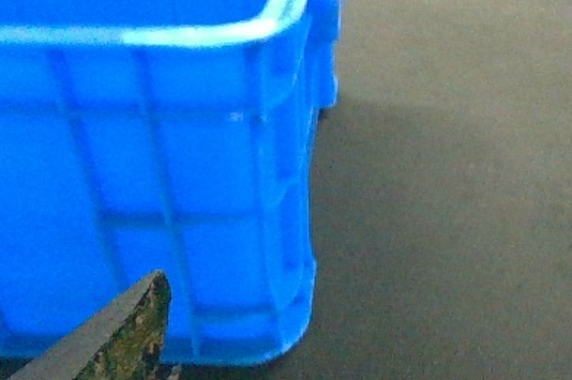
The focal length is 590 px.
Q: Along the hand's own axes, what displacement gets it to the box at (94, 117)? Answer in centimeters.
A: Move 10.1 centimeters left, 2.1 centimeters down and 10.8 centimeters forward.
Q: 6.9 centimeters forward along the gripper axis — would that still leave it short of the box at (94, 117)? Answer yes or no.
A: yes
